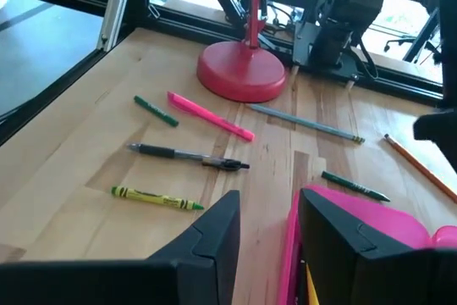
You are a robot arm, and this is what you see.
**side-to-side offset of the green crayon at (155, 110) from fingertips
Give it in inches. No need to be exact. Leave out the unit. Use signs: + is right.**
-5

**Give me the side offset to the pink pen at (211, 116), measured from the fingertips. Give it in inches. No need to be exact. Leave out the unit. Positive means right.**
-2

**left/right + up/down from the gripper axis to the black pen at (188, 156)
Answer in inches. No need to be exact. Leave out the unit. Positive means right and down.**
-3, 2

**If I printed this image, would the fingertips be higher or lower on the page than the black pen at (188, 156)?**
lower

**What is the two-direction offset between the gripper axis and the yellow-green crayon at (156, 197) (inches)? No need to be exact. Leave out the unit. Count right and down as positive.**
-4, 3

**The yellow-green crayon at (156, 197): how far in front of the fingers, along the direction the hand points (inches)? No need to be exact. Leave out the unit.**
6

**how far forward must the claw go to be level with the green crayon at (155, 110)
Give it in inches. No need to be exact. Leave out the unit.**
10

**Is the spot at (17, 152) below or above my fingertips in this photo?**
above

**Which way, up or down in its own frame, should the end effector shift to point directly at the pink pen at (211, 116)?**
down

